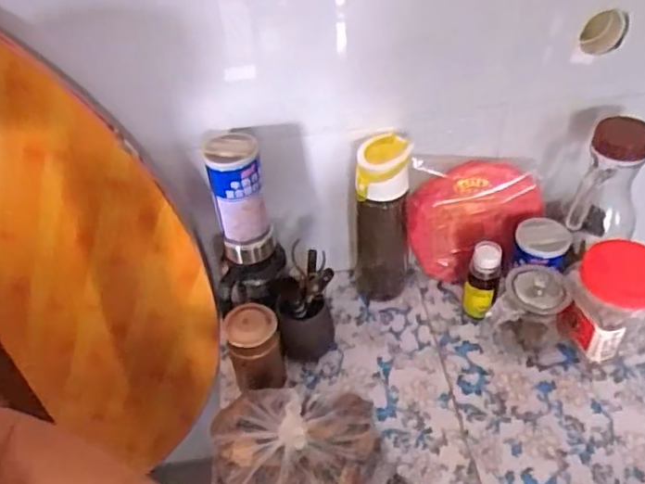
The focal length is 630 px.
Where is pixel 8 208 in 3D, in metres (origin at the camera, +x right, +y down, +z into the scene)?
(-0.376, -0.041, 0.731)

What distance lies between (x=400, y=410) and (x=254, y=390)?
0.185m

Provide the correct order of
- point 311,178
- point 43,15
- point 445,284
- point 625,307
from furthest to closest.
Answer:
1. point 445,284
2. point 311,178
3. point 625,307
4. point 43,15

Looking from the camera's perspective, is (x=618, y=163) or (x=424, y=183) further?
(x=424, y=183)

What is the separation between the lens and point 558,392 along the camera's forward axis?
0.807m

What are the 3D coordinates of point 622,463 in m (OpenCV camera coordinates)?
(0.339, 0.251, 0.736)

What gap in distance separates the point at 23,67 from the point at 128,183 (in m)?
0.169

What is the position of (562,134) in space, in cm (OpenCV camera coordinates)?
(31.4, -14.1, 84.7)

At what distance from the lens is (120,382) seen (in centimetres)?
94.9

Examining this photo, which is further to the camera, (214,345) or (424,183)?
(214,345)

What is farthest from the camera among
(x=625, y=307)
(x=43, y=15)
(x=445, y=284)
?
(x=445, y=284)

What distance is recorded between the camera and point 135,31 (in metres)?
0.700

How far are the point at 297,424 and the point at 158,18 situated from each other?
0.479 metres

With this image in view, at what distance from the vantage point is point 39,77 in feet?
2.162

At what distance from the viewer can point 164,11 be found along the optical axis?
0.691 metres

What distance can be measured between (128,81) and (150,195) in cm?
13.7

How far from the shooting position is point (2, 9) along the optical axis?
64.9 cm

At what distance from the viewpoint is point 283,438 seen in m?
0.704

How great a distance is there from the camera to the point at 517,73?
2.618ft

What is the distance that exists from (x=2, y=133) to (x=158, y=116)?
0.178 m

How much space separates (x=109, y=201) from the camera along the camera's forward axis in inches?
29.49

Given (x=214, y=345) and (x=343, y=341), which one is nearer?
(x=343, y=341)
